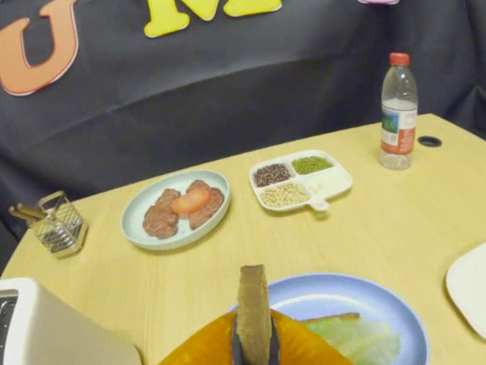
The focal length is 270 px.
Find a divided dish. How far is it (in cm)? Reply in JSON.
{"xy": [300, 180], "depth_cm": 45.6}
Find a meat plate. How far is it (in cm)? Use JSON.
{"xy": [177, 208], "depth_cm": 44.3}
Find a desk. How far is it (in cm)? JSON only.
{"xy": [391, 223], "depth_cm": 34.5}
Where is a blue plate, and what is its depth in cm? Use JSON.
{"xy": [345, 299], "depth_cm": 24.7}
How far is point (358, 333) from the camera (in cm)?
19.2
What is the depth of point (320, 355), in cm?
8.7
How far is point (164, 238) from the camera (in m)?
0.404
